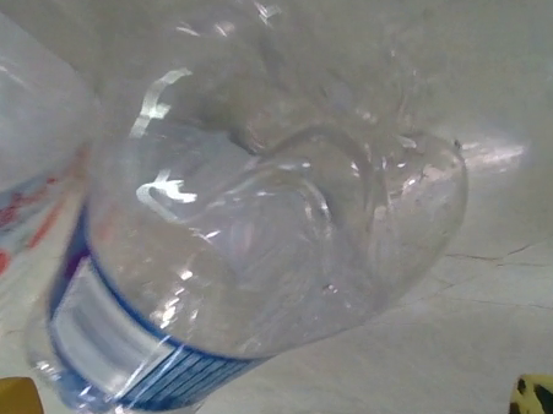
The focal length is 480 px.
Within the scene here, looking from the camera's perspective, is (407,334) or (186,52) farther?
(407,334)

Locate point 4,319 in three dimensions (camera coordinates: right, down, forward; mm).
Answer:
(-132, 54, 228)

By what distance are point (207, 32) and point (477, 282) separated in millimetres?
92

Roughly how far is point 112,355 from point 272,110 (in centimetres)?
6.7

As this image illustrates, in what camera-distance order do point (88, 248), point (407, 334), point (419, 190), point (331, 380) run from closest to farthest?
point (88, 248)
point (419, 190)
point (407, 334)
point (331, 380)

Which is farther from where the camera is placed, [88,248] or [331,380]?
[331,380]

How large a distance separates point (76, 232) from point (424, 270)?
0.285 feet

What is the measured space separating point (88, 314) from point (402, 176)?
76mm

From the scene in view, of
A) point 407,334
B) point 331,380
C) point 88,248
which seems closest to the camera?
point 88,248

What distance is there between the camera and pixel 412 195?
0.118 meters

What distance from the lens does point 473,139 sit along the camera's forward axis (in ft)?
0.346

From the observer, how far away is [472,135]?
105mm

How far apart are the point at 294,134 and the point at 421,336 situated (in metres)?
0.071

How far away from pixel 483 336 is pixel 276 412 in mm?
93

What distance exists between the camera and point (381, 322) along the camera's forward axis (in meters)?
0.144

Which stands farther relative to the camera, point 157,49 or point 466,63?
point 157,49

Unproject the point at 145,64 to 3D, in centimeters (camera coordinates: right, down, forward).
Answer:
(-3.4, -3.7, 12.3)

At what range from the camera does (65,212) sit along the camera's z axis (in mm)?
166

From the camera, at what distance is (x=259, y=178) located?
128 mm

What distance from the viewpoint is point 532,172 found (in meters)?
0.105

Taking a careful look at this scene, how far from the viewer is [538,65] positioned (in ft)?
0.307

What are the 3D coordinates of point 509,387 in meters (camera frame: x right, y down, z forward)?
(0.069, 0.053, 0.141)

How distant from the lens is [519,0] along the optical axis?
0.292 feet
